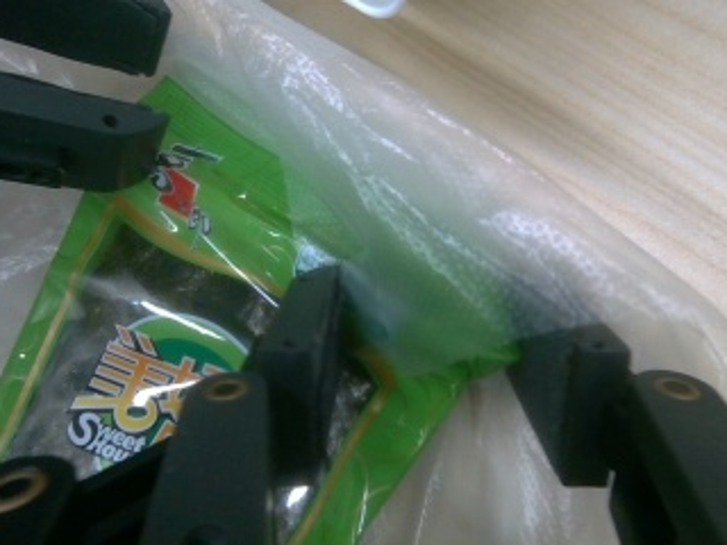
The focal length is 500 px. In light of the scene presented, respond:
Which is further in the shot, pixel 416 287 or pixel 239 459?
pixel 416 287

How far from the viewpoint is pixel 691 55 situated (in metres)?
0.098

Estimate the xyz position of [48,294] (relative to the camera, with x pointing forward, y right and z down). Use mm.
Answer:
(110, -69, 5)

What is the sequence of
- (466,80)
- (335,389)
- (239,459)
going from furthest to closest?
(466,80) > (335,389) > (239,459)

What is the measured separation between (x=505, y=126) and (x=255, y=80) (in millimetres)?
56

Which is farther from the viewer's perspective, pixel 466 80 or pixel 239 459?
pixel 466 80

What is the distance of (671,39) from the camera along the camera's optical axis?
100 millimetres

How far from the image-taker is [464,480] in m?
0.090

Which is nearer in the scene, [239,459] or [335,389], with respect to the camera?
[239,459]

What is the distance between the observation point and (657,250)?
3.93 inches

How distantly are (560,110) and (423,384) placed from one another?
0.221ft

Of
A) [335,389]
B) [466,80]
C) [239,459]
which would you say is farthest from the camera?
[466,80]

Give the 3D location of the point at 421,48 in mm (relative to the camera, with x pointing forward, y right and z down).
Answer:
(119, 14, -54)

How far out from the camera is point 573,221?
0.322ft

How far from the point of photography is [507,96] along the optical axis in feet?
0.366

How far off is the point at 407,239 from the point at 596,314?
3.4cm

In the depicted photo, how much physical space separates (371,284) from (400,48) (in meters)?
0.064

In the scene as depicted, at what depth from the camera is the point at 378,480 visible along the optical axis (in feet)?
0.289

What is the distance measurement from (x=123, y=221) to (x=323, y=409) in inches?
2.55

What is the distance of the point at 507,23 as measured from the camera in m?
0.112

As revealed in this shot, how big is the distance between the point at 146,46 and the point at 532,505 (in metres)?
0.131

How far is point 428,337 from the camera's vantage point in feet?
0.292

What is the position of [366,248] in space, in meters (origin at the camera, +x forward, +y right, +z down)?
(0.093, 0.001, -0.004)
